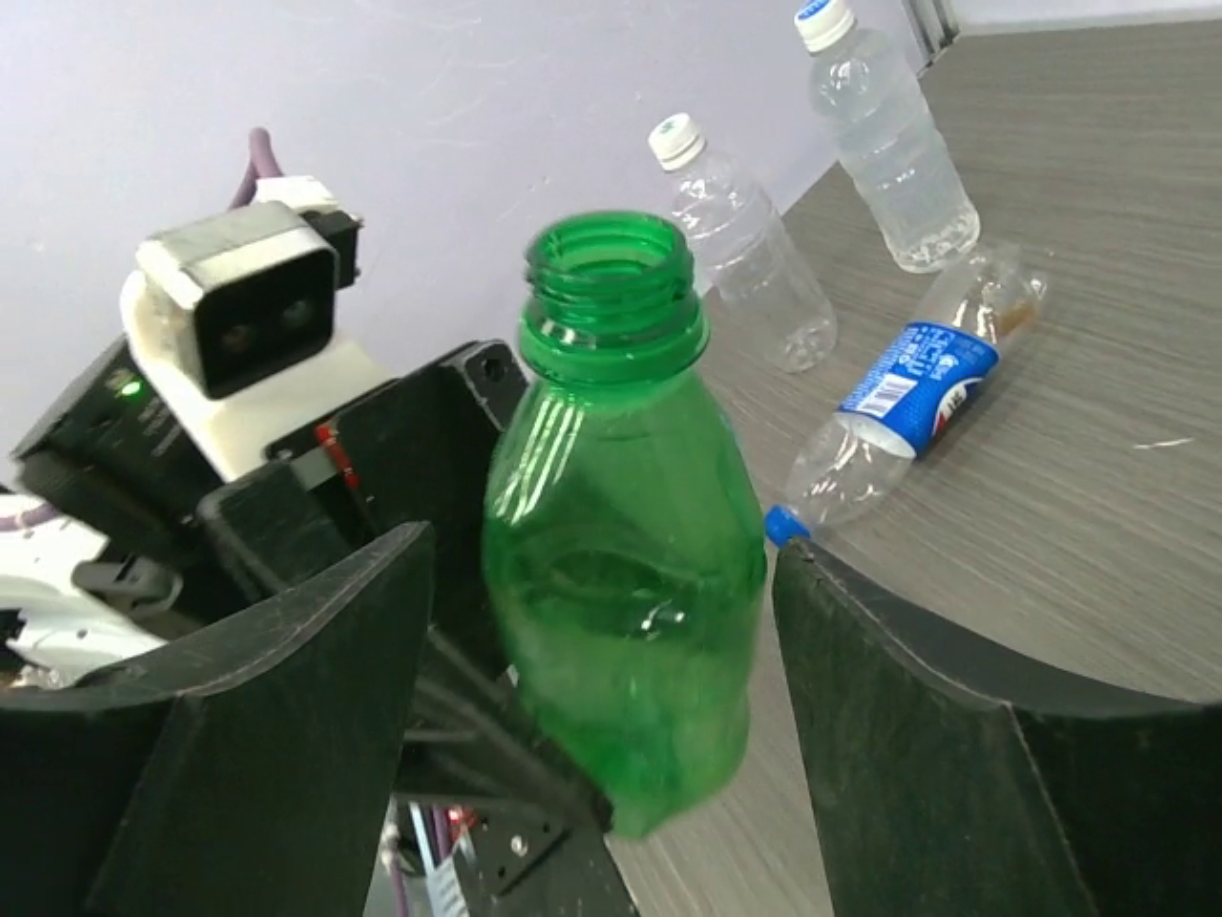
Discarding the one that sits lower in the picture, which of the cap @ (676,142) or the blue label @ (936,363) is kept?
The cap
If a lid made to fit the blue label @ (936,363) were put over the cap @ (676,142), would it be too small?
No
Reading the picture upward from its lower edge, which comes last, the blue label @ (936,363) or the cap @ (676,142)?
The cap
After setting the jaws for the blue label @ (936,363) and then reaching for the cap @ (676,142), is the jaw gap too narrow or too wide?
Too wide
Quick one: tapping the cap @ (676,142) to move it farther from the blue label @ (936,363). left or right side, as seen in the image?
Right
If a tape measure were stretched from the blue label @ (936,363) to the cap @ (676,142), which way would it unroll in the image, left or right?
Left
